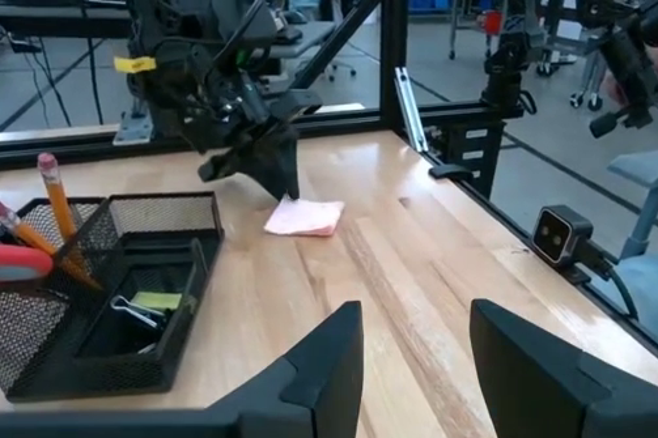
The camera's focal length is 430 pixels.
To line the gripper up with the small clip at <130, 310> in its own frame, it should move 0.191 m left and 0.100 m down.
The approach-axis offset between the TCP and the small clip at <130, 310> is 0.177 m.
